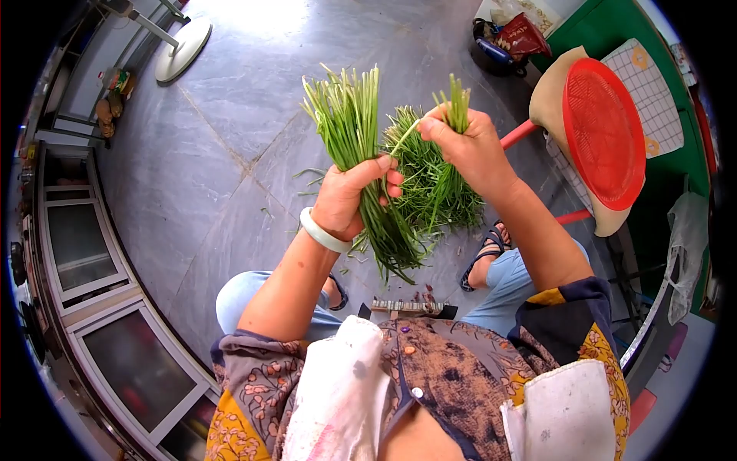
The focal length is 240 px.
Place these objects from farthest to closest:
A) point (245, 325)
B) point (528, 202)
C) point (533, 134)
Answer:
1. point (533, 134)
2. point (245, 325)
3. point (528, 202)

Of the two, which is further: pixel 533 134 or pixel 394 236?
pixel 533 134

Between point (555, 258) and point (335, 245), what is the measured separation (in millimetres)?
269

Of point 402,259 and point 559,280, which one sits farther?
point 402,259

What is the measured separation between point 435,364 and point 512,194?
0.197 metres

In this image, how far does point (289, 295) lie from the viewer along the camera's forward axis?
26.0 centimetres

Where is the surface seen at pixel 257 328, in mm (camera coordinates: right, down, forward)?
(-131, 125, 243)

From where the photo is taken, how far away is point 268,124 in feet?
2.341

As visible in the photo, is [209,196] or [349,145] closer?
[349,145]

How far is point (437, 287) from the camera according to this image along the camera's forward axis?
0.732 metres

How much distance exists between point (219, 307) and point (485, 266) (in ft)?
2.134

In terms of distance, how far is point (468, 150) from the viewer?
0.686 ft

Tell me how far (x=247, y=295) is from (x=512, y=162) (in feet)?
2.620

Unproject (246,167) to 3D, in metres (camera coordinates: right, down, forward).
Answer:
(-0.419, -0.202, 0.733)

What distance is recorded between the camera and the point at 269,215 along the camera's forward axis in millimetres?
743

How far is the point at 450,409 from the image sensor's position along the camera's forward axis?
0.152m

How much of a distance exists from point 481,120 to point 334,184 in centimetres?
17.4

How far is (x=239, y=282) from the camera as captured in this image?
1.037ft

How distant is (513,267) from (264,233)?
2.372ft

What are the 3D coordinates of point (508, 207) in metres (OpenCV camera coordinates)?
(0.157, -0.020, 0.226)

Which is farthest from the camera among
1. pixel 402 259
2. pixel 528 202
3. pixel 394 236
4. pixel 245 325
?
pixel 402 259

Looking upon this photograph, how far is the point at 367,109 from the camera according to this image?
0.237m

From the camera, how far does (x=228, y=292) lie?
30.5 centimetres
